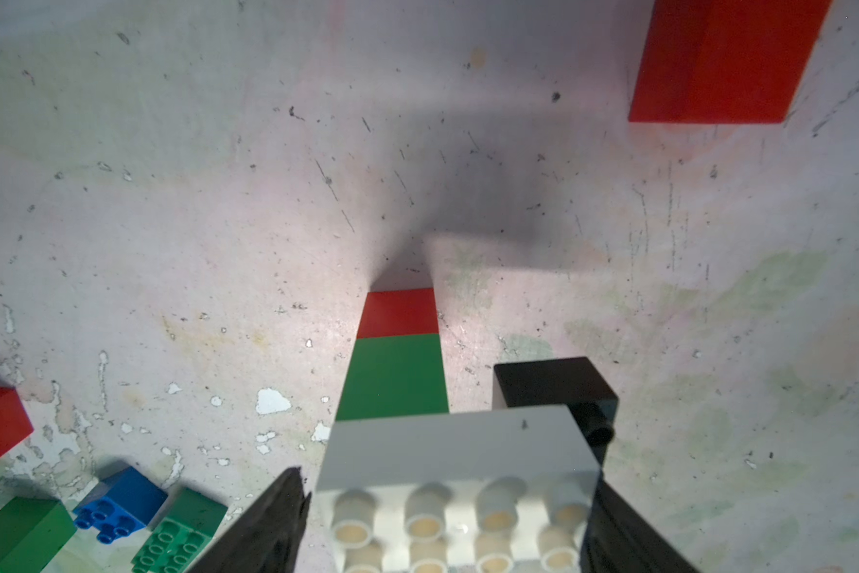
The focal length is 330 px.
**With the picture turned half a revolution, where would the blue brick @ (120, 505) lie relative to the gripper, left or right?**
right

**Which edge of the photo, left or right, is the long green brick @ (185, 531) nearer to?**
left

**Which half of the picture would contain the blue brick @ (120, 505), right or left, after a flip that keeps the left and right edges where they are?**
left

